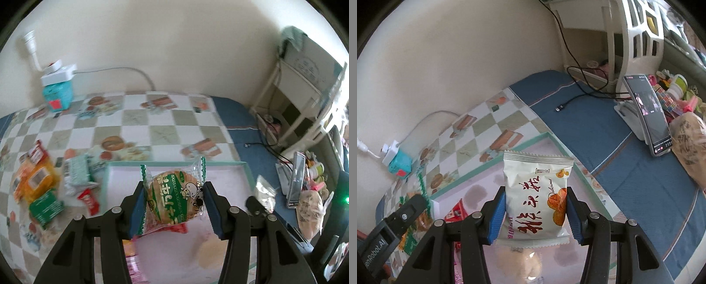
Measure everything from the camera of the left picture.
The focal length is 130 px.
Depth-wise, the point at (130,156) or the green-edged biscuit packet at pixel (174,196): which comes first? Reply in plain English.
Answer: The green-edged biscuit packet at pixel (174,196) is nearer.
Depth of the point at (283,194) from the viewer? Reply in plain English.
Answer: I'd estimate 28.1 centimetres.
Find the distance between the point at (191,198) and the camera. Reply in plain English.
Answer: Close to 10.3 centimetres.
